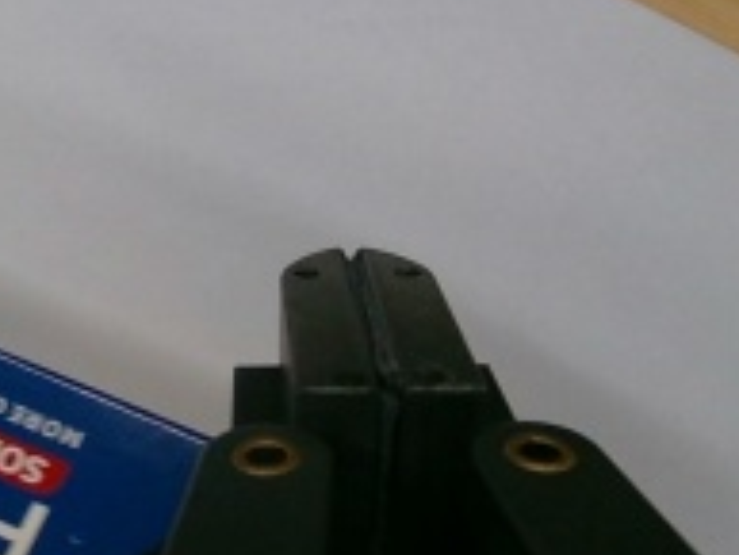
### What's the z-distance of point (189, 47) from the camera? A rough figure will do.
Around 8 inches.

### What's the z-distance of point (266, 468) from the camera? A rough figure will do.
Around 3 inches.

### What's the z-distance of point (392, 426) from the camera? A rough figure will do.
Around 3 inches.

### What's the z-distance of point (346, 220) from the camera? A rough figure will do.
Around 7 inches.

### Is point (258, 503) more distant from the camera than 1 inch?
Yes

